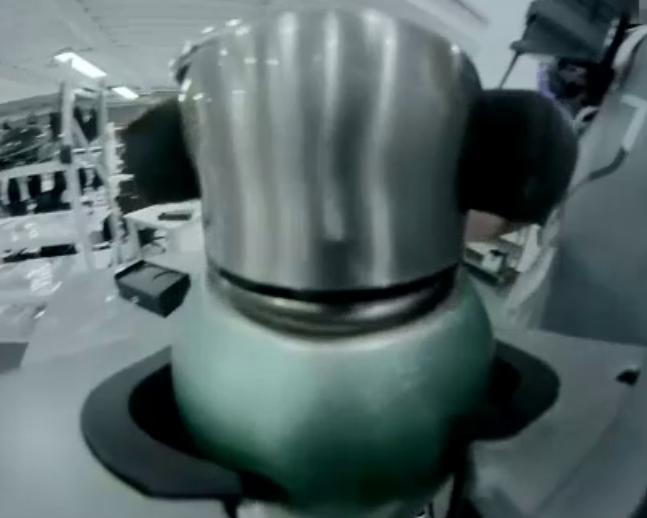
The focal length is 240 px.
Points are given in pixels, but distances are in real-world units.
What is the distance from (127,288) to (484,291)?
272.1 cm

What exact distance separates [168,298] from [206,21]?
307.7cm

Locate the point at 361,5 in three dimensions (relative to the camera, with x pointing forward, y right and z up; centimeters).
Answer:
(153.5, 37.5, 245.0)

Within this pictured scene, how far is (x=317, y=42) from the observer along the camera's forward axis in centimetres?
7.6

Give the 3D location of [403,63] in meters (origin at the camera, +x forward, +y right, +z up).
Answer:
(0.077, 0.034, 0.081)

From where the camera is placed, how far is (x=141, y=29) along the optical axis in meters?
1.628

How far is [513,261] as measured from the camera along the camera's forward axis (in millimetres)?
2057

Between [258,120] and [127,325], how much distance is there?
822 mm

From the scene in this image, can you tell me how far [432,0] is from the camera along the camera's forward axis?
116.4 centimetres

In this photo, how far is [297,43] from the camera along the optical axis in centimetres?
7.6

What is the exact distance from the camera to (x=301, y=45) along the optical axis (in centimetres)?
7.6

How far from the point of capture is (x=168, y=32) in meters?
1.850

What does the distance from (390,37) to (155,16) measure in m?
3.321

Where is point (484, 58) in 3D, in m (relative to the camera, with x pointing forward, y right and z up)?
(1.663, 1.730, 2.014)

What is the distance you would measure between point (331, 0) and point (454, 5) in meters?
1.196

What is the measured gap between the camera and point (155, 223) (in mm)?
2015

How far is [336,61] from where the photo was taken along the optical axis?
7.9 cm
